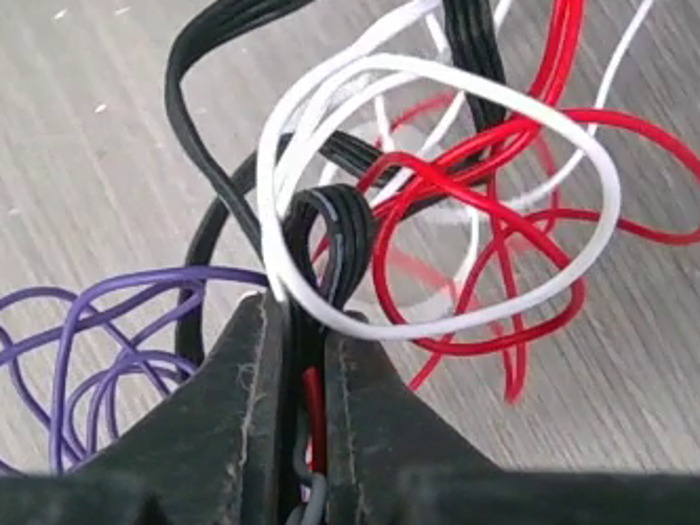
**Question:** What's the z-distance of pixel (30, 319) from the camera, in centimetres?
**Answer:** 31.7cm from the camera.

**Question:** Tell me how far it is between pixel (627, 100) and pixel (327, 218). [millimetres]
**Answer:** Around 156mm.

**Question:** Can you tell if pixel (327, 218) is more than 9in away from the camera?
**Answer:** No.

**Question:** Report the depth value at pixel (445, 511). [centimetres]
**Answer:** Depth: 3.5cm.

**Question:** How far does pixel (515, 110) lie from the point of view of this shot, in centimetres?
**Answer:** I'd say 14.6cm.

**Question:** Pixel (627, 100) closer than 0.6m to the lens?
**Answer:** Yes.

